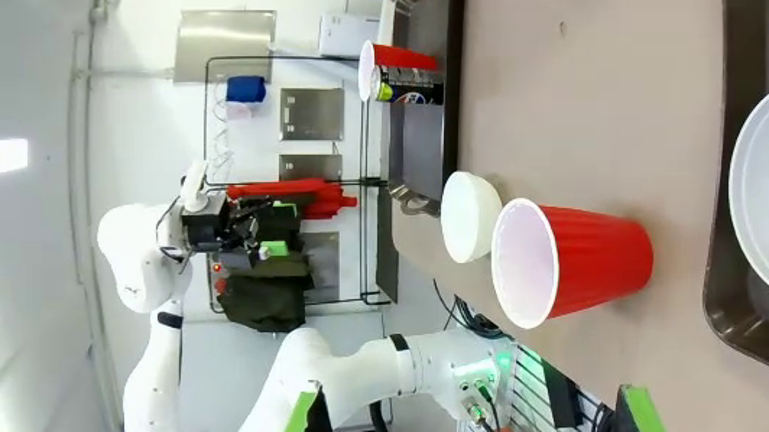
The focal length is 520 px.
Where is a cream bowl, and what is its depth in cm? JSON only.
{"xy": [471, 217], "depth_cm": 61.0}
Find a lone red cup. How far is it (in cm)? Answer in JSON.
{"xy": [567, 263], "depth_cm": 35.3}
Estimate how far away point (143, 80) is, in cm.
304.4
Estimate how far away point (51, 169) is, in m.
2.47
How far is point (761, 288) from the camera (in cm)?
30.7
